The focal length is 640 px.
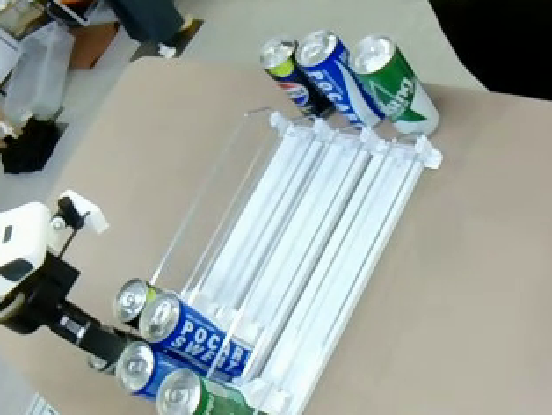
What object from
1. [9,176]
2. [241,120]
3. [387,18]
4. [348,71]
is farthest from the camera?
[9,176]

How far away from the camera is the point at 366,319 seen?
0.646 meters

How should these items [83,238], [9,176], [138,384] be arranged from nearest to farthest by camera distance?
1. [138,384]
2. [83,238]
3. [9,176]

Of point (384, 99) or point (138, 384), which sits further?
point (384, 99)

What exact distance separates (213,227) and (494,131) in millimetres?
379

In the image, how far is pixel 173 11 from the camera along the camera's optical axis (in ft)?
8.700

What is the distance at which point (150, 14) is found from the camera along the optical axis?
2.593 metres

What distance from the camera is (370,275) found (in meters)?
0.667

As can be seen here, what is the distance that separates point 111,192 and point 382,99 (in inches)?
20.82

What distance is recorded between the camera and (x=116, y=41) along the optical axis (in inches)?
129.46

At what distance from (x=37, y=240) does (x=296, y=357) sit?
29.4 centimetres

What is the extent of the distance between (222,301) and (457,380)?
31.3 cm

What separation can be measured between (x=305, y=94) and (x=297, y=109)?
81 mm

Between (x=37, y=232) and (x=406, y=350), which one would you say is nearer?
(x=37, y=232)

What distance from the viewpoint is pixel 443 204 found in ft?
2.160

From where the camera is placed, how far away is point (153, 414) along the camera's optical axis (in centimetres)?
75.2

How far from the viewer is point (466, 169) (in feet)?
2.176

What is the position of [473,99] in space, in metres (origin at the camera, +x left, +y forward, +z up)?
(-0.222, 0.698, 0.125)

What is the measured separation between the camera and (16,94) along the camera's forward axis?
11.079ft

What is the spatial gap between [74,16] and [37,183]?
1.088 m

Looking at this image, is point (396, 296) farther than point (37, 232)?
Yes

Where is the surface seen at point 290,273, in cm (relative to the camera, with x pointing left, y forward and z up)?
(-1.7, 72.5, -7.4)

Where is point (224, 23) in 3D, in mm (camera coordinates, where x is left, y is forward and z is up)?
(234, 2761, 813)
